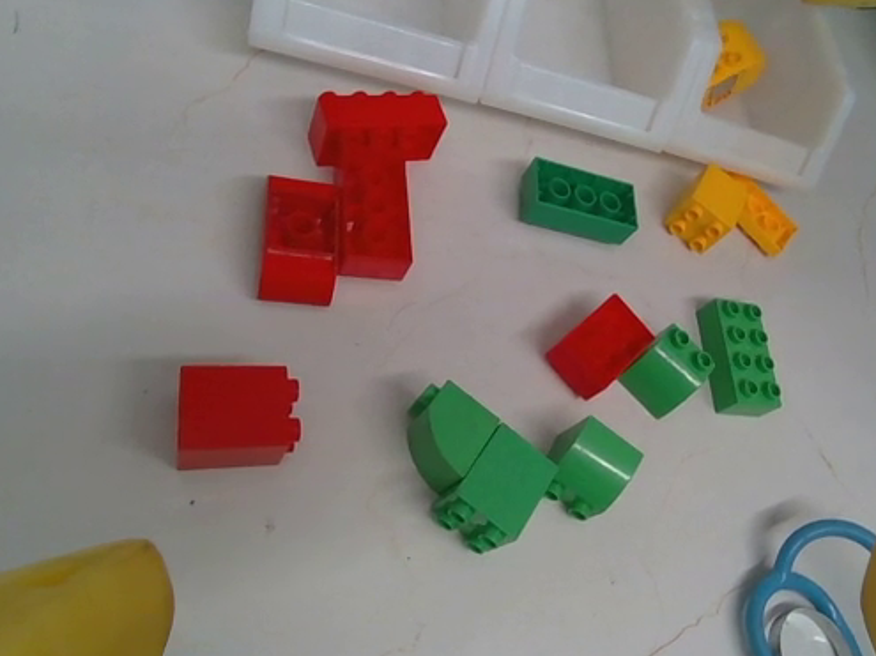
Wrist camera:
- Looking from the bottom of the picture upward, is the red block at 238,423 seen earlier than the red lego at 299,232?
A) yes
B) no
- A
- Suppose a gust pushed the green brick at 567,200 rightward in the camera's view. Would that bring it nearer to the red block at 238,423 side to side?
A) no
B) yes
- A
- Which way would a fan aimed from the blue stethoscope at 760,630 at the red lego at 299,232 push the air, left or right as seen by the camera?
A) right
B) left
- B
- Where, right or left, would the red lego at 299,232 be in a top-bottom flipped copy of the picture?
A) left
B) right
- A
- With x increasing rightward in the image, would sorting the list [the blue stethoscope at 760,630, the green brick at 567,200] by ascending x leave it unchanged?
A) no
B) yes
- A
